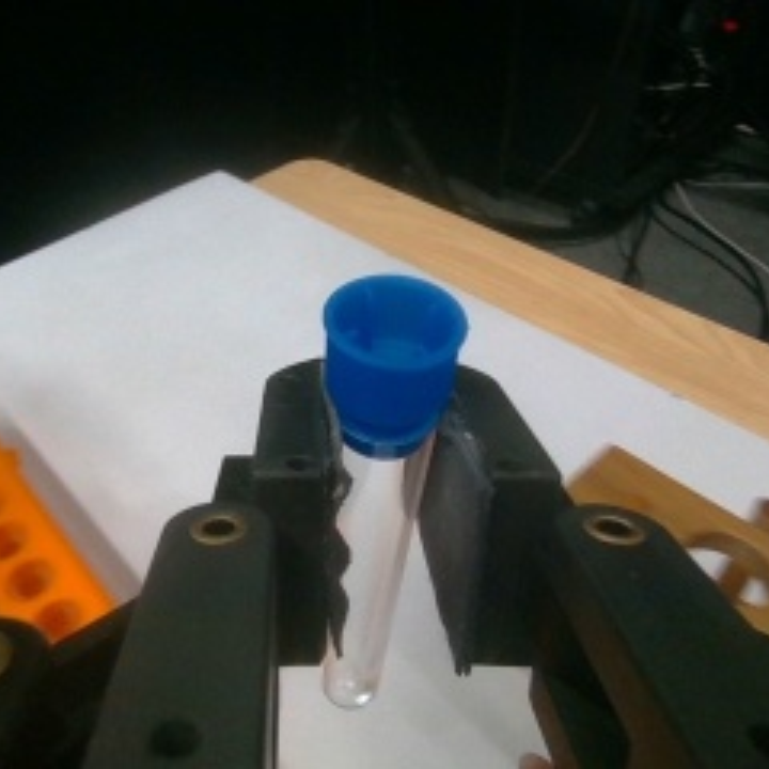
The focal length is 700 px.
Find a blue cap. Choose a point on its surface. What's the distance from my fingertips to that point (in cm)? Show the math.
Where the fingertips would meet: at (361, 423), depth ≈ 11.2 cm
Blue cap: at (395, 322), depth ≈ 7.7 cm
Ahead = object depth − fingertip depth = 7.7 − 11.2 = -3.5 cm
Right of the fingertips ≈ 0.1 cm
Down from the fingertips ≈ -1.3 cm
Straight-line distance = √(ahead² + right² + down²) = √((-3.5)² + 0.1² + (-1.3)²) = 3.7 cm
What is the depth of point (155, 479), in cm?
33.8
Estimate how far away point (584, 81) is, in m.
1.344
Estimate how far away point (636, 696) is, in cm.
5.1
